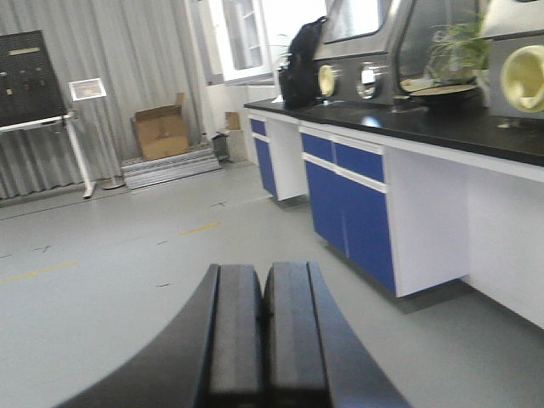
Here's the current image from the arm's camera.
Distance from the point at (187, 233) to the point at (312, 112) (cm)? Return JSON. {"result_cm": 132.0}
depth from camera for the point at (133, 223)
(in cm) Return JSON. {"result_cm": 325.5}
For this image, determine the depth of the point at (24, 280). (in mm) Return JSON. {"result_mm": 2528}
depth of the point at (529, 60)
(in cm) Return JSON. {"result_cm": 95.0}
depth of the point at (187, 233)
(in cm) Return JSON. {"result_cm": 286.5}
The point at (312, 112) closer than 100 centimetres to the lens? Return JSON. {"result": false}
